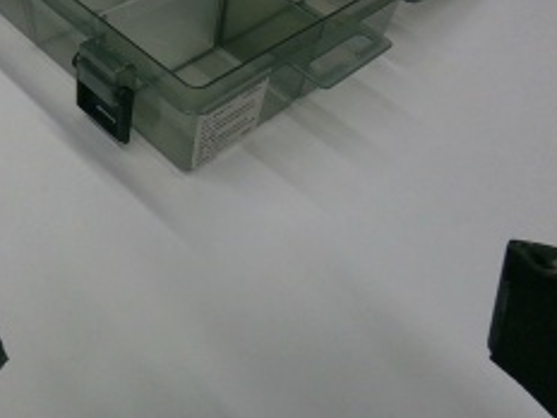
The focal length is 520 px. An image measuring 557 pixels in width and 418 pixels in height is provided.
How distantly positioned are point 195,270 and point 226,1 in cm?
11.5

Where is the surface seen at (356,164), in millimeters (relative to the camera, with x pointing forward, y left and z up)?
(212, -29, 17)

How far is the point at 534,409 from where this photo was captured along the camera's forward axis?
6.56 inches

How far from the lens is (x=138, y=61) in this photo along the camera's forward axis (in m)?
0.164

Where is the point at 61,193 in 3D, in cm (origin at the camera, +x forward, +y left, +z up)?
(17.4, 7.6, 0.6)

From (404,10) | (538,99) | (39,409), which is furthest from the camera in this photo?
(404,10)

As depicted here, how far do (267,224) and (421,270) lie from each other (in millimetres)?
55

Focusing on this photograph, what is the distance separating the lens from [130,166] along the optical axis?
7.37 inches

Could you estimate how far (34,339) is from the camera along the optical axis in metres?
0.142

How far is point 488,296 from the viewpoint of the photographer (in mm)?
188

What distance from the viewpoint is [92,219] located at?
0.170 metres

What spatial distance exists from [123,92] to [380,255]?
10.4 cm

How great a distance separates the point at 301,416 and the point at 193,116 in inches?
3.75

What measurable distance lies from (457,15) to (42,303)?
0.253m

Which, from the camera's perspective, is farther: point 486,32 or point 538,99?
point 486,32

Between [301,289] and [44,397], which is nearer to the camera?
[44,397]

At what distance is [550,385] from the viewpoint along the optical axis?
0.092 metres

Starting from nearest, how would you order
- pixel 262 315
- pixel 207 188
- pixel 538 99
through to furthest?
pixel 262 315, pixel 207 188, pixel 538 99

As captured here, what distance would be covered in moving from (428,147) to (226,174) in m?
0.086

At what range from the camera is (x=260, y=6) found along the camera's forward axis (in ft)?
0.675

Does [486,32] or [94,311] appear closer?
[94,311]

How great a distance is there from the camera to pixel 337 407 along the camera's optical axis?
0.500 feet

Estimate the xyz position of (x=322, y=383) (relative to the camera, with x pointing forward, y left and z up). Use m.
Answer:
(0.156, -0.012, -0.051)
